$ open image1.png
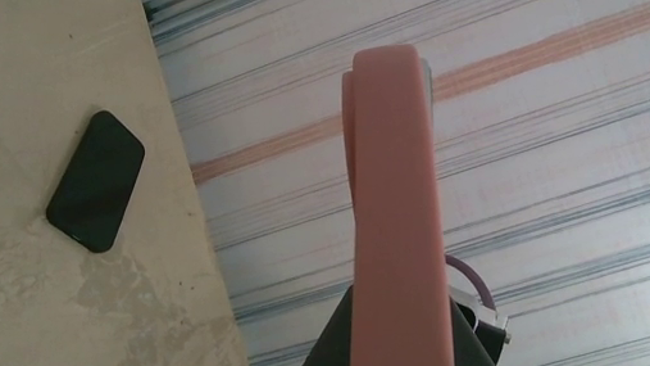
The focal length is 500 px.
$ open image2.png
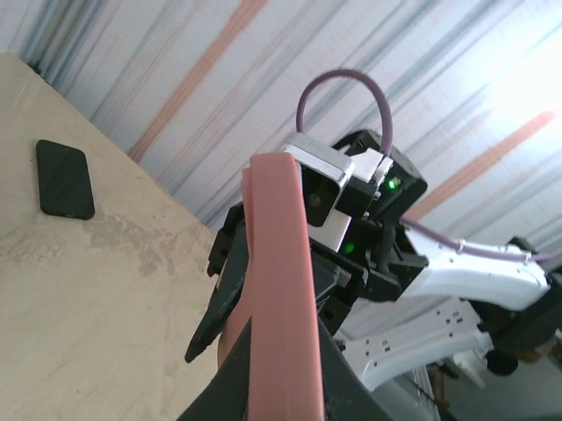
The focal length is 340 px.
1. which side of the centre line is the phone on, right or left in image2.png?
left
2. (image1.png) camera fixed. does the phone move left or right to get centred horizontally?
right
